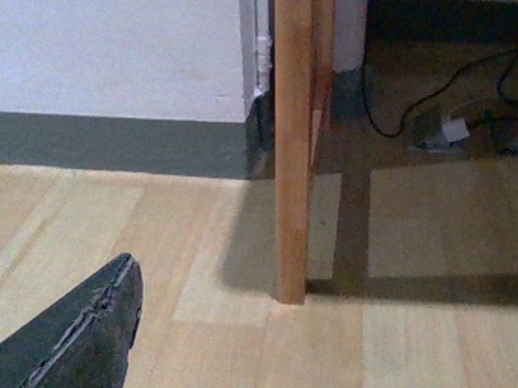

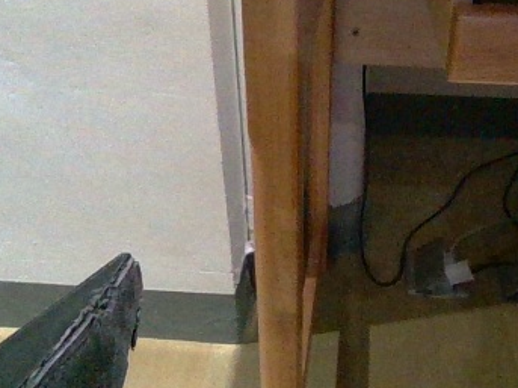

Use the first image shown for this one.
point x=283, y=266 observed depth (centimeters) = 78.7
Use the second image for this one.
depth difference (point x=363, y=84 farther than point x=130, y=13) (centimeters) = 23.0
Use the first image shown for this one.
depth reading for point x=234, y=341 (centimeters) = 74.9
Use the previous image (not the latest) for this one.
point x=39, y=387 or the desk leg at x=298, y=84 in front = point x=39, y=387
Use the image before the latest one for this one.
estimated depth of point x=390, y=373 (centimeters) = 69.8
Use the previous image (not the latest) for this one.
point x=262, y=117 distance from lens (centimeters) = 114.9
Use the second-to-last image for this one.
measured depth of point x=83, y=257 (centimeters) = 89.5
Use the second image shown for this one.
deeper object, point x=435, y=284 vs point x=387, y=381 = point x=435, y=284
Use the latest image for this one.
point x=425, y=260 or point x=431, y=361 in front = point x=431, y=361
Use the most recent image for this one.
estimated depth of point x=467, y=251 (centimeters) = 112.4
